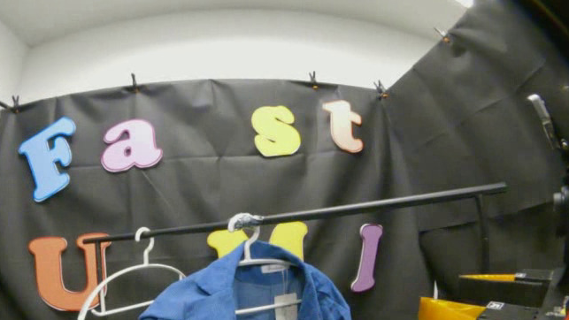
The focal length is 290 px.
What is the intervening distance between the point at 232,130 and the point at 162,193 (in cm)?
35.6

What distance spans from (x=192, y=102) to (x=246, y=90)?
0.224 meters

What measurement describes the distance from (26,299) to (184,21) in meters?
2.150

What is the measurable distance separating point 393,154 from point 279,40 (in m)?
1.197

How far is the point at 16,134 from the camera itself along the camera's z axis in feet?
2.286

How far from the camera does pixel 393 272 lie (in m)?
0.929

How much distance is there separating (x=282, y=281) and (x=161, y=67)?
5.296ft

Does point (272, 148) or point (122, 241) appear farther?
point (272, 148)

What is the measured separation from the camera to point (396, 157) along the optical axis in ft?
3.730

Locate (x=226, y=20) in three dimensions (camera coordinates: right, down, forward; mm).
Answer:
(-305, -1216, 1895)

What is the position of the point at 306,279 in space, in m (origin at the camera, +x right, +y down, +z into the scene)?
(0.051, 0.231, 0.461)

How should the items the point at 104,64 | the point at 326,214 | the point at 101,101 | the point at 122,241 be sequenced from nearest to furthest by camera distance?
1. the point at 326,214
2. the point at 122,241
3. the point at 101,101
4. the point at 104,64

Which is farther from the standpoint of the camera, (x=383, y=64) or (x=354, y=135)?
(x=383, y=64)

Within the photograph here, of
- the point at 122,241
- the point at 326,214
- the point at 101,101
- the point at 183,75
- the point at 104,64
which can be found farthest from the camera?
the point at 104,64

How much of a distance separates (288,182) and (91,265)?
2.369ft

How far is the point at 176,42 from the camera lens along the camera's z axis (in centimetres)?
170.0

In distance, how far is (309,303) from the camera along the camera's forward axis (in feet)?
1.455

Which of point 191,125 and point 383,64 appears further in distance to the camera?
point 383,64

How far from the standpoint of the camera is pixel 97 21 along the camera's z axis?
1655mm

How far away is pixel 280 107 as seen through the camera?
3.631ft

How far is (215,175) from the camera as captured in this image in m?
0.913

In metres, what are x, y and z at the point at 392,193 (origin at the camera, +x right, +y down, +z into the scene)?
(0.436, 0.117, 1.067)

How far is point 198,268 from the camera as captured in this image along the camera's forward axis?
0.773 metres
